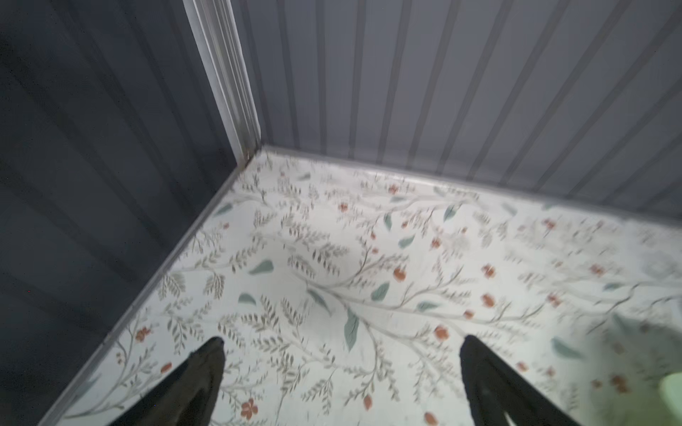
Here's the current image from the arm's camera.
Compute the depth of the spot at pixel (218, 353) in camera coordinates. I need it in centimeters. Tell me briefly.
Estimated at 9.0 centimetres.

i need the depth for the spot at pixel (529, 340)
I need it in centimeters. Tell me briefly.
Its depth is about 26.0 centimetres.

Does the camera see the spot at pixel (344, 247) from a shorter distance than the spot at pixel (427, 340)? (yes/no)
No.

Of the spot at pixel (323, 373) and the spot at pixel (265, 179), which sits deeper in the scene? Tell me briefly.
The farther one is the spot at pixel (265, 179).

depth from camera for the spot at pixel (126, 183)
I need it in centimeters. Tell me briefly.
28.3 centimetres or so.

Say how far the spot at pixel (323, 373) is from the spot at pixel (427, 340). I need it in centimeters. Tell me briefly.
Just about 11.4 centimetres.

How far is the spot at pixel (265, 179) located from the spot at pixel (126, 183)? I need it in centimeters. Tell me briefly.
I get 17.6 centimetres.

